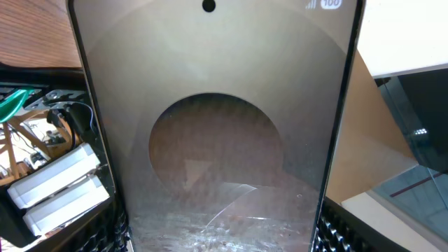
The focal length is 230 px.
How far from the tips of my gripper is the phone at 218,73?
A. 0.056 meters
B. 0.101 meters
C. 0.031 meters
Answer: A
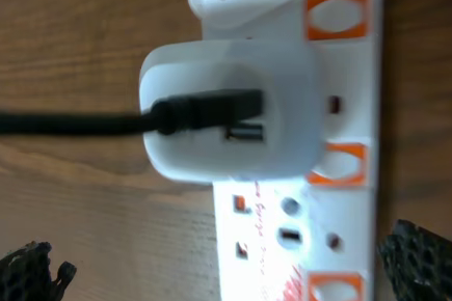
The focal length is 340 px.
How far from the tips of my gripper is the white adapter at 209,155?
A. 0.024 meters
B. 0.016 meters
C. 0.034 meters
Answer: C
